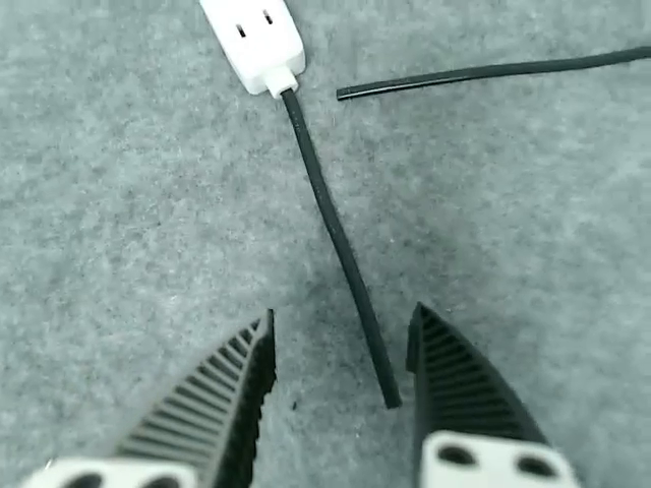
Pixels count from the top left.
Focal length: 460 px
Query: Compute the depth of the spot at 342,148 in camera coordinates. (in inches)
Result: 6.7 in.
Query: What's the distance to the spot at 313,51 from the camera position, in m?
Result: Roughly 0.173 m.
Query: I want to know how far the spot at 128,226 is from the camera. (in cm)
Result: Looks like 17.0 cm.
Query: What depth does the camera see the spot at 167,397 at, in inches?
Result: 3.7 in from the camera.
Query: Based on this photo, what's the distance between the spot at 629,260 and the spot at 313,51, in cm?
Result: 13.7 cm or so.
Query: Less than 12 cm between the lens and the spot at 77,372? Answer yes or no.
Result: No
